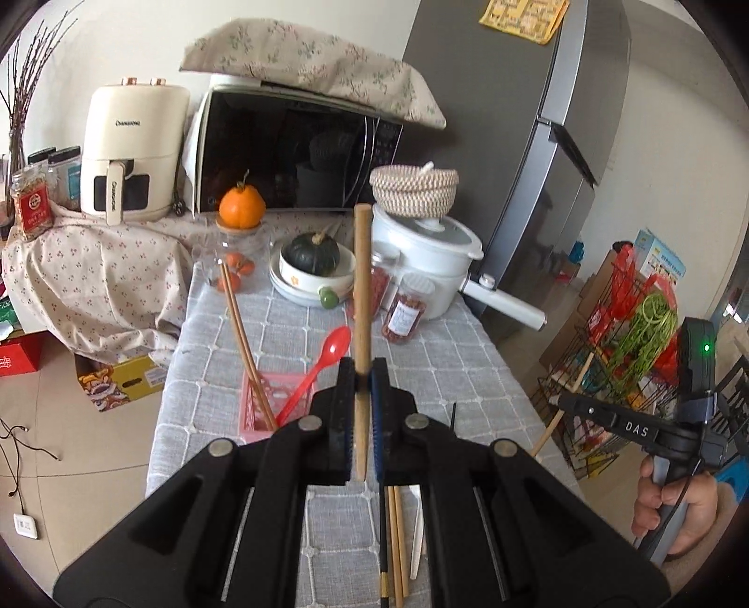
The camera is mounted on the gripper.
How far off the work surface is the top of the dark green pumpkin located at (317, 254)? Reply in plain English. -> It reaches 11.1 cm.
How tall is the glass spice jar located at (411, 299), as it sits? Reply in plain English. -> It stands 11.6 cm high.
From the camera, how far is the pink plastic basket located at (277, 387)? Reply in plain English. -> Roughly 28.8 cm from the viewpoint.
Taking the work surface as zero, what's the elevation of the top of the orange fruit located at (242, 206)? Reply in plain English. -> It reaches 19.3 cm.
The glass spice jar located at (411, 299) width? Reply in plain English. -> 5.6 cm
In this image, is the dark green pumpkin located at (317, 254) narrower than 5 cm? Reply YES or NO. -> NO.
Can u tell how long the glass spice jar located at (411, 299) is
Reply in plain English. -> That's around 13.1 cm.
